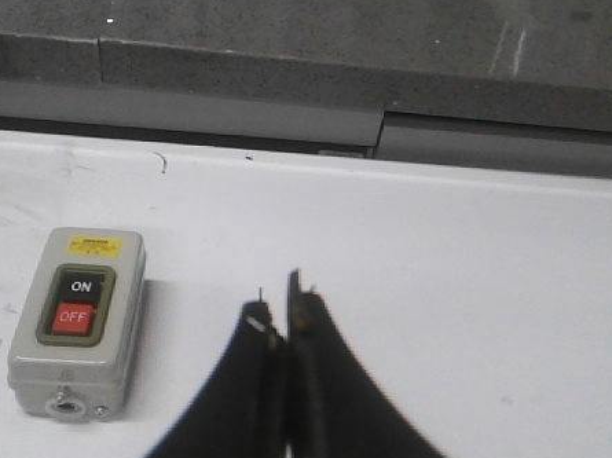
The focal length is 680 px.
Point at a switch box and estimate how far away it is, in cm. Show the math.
Pixel: (70, 356)
Edges: (59, 418), (92, 228)
Size in the image = √((92 − 59)² + (418 − 228)²) = 193 px
Real size ≈ 10.6 cm
Distance = focal length × real size ÷ size in the image = 680 × 10.6 ÷ 193 = 37.3 cm
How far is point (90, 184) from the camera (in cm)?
51.1
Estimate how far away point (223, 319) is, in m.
0.430
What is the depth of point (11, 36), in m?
0.488
